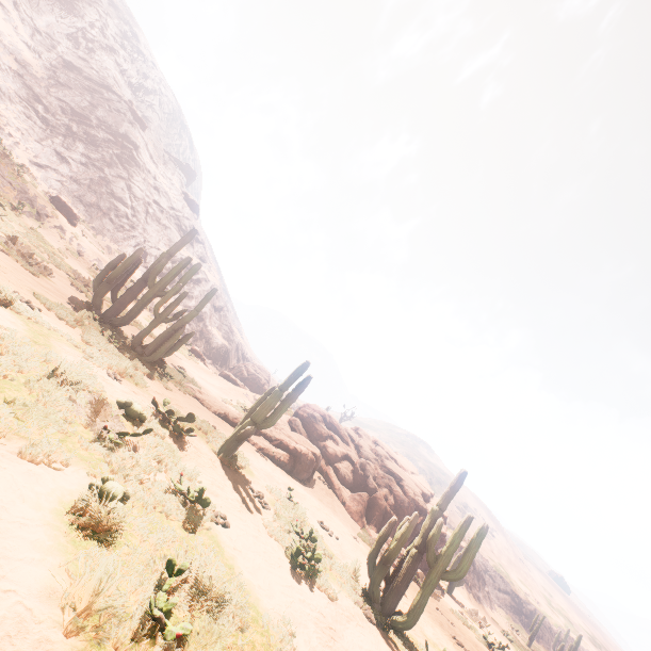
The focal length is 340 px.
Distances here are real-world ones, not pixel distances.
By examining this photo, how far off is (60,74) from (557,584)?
431ft

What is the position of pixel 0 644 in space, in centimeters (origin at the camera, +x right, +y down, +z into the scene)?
(-196, 192, 204)

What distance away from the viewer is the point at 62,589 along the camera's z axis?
102 inches

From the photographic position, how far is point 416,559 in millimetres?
8195

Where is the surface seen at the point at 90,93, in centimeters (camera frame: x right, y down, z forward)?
(-3302, -3253, 4735)

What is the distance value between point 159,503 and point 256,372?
4391 centimetres

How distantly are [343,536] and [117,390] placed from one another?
9.40 meters

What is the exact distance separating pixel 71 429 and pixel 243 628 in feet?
11.0

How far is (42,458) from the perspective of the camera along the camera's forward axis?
12.1 ft

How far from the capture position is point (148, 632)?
2.73 m

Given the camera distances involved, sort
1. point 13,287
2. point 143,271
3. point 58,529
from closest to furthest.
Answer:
point 58,529 < point 13,287 < point 143,271

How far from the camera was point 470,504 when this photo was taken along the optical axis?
7123cm

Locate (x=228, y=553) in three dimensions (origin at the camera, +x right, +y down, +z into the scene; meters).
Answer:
(-1.45, 3.39, 5.06)

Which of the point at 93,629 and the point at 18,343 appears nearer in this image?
the point at 93,629

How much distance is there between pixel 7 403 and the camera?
416 cm

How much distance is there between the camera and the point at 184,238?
1567 cm

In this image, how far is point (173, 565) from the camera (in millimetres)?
3300

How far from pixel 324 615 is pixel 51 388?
5616 millimetres

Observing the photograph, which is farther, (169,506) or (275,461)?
(275,461)

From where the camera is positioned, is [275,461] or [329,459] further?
[329,459]

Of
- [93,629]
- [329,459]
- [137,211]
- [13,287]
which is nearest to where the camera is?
[93,629]

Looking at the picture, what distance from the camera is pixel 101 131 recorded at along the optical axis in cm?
4378

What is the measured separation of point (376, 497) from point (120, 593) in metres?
17.8
